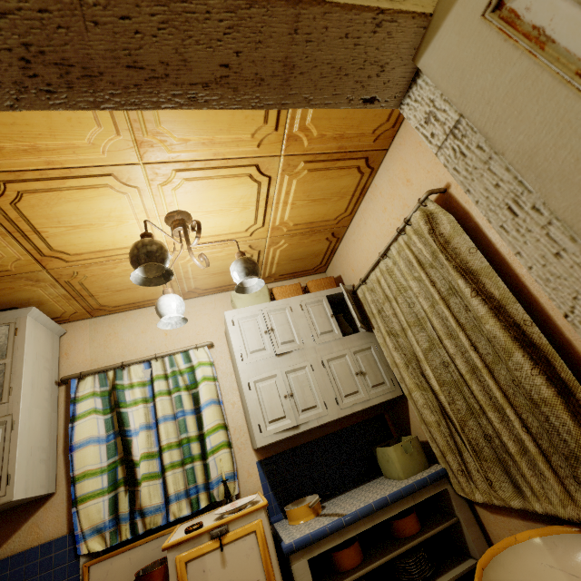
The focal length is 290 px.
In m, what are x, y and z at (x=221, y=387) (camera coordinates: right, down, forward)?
(-0.65, 0.90, 2.71)

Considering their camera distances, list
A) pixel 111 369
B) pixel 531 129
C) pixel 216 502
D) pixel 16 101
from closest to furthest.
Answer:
pixel 531 129 < pixel 16 101 < pixel 216 502 < pixel 111 369

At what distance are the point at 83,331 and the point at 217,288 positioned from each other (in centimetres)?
129

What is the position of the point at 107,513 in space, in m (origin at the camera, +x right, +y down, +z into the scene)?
(-1.33, 1.62, 2.11)

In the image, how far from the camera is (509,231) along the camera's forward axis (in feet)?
2.17

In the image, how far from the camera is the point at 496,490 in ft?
5.41

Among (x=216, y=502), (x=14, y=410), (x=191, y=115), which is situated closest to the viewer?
(x=191, y=115)

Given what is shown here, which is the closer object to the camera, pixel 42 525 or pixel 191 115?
pixel 191 115

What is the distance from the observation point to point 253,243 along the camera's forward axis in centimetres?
261

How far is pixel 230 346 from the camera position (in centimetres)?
270

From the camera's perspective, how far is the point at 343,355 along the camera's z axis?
256 centimetres

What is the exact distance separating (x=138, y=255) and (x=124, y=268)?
107cm

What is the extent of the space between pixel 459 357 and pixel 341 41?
1735mm

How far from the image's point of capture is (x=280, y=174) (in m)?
2.02

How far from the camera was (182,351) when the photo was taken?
2703mm

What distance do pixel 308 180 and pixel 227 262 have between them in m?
1.08

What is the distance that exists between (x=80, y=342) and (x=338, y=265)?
264cm

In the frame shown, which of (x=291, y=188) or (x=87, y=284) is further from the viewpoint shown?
(x=87, y=284)

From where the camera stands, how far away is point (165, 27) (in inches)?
22.4

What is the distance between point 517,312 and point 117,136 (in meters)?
2.17

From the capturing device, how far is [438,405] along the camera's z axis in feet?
6.77

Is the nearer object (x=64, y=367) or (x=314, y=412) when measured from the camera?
(x=314, y=412)

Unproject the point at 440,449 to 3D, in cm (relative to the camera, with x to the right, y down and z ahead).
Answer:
(108, 114, 208)
